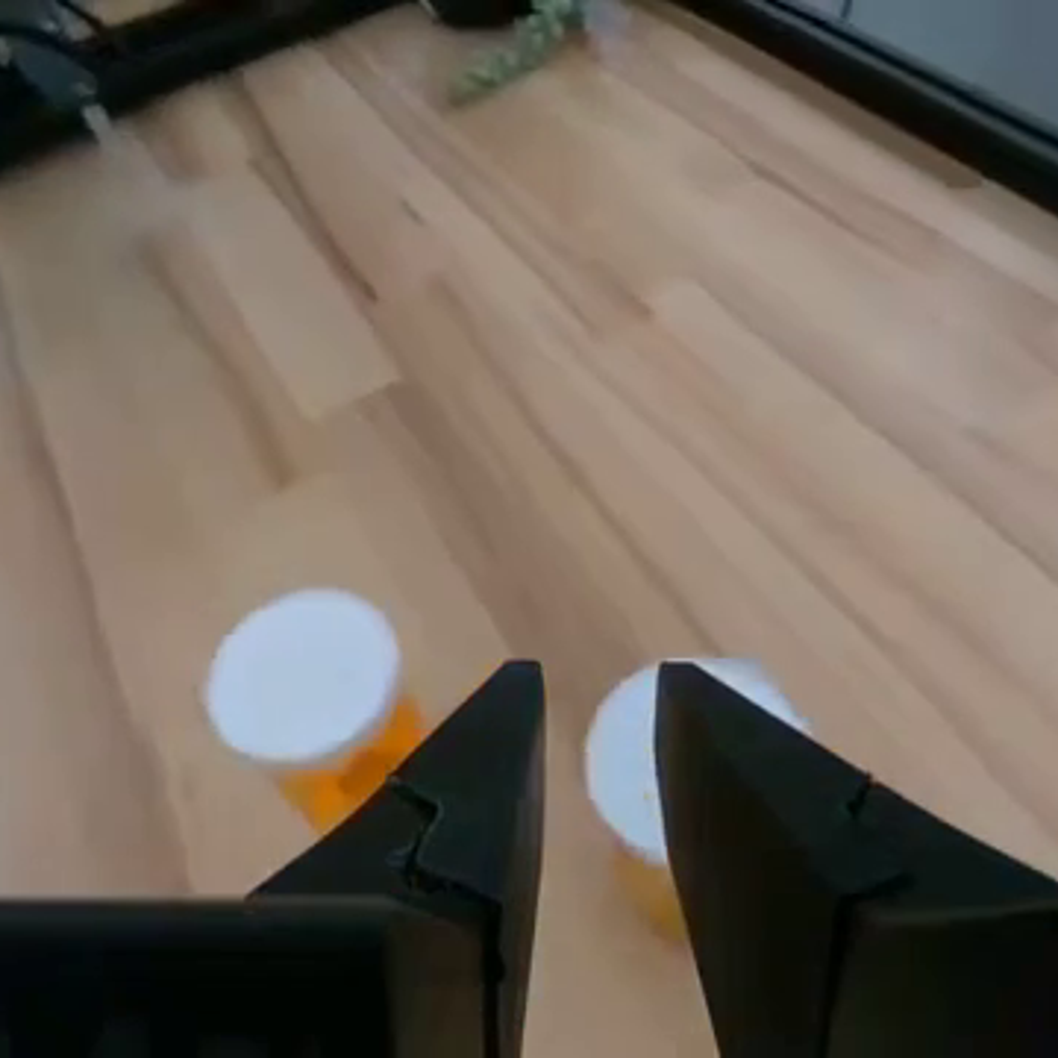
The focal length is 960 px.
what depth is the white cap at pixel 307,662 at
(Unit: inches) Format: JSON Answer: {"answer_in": 8.6}
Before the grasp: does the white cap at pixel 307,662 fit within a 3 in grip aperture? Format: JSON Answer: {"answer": true}
